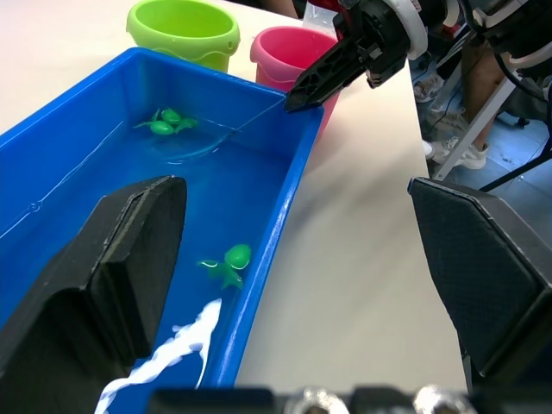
| depth order the surface at (344, 281) vs the surface at (99, 297) - farther | the surface at (344, 281) |
| distance from camera to the surface at (509, 28) | 255 mm |
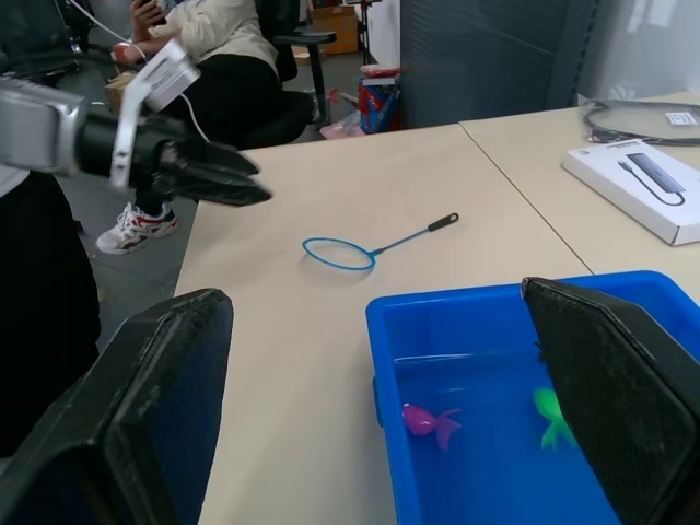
| depth order the surface at (209, 458) vs the surface at (399, 343) - farther | the surface at (399, 343) |
| distance from camera to the surface at (357, 288) | 409 mm |
